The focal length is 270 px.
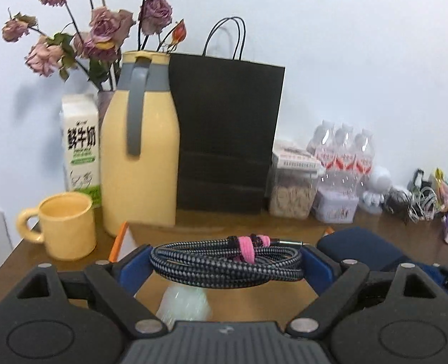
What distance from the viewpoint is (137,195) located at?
407 millimetres

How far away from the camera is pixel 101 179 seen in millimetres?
422

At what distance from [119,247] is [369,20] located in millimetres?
787

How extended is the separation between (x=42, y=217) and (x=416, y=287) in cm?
42.7

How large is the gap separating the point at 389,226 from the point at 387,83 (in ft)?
1.326

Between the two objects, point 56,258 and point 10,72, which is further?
point 10,72

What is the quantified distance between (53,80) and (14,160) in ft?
0.916

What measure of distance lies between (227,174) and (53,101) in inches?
19.58

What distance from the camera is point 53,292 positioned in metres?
0.067

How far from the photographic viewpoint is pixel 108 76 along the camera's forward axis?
471 millimetres

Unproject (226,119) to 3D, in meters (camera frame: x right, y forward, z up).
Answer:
(0.005, 0.527, 0.125)

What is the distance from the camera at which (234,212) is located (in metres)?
0.589

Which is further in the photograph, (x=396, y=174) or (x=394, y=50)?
(x=396, y=174)

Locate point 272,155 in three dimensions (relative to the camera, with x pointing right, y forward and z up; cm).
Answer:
(10.2, 55.0, 5.4)

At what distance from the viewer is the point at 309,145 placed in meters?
0.667

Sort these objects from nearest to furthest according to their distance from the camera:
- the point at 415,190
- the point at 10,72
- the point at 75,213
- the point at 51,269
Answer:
1. the point at 51,269
2. the point at 75,213
3. the point at 10,72
4. the point at 415,190

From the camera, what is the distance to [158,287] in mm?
344

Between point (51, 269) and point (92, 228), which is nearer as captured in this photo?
point (51, 269)

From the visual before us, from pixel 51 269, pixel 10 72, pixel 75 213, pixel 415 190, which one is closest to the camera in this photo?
pixel 51 269

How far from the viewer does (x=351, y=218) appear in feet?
1.988

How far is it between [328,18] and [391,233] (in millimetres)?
574

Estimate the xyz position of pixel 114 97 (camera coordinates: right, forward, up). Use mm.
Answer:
(-173, 382, 134)

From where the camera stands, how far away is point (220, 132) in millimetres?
536
